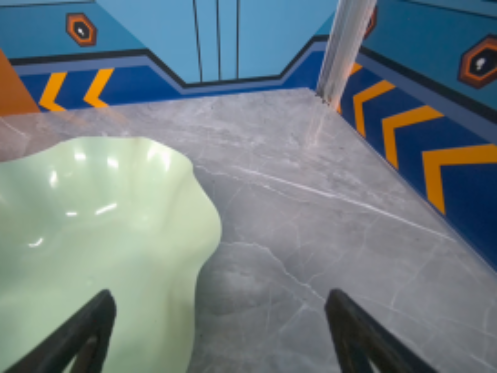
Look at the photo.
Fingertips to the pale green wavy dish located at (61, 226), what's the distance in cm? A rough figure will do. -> 19 centimeters.
